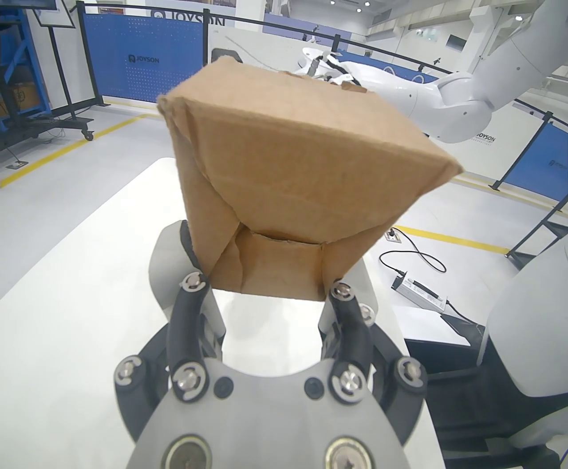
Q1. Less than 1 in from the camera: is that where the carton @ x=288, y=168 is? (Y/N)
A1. N

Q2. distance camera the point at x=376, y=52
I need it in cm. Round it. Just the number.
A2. 232

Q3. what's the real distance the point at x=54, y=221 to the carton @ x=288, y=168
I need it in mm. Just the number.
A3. 1648

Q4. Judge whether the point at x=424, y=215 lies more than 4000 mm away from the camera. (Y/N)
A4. N

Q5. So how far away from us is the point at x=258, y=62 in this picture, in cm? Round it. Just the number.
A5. 236

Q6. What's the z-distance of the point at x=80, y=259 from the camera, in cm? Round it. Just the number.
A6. 32

